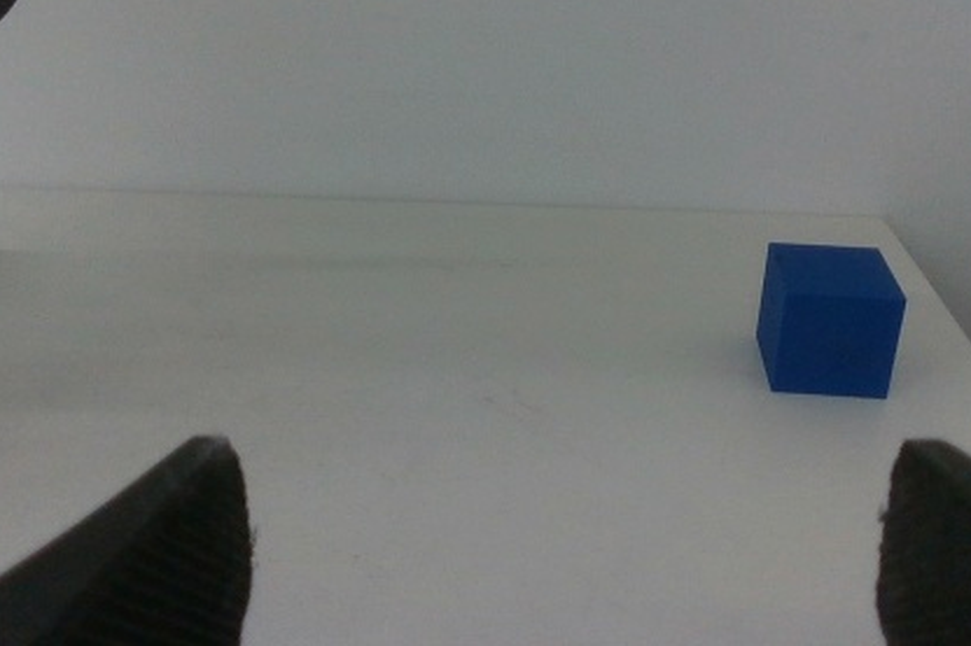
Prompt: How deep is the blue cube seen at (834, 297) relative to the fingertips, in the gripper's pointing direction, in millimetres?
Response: About 326 mm.

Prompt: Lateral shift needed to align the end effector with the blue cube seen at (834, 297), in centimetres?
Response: Right: 13.3 cm.

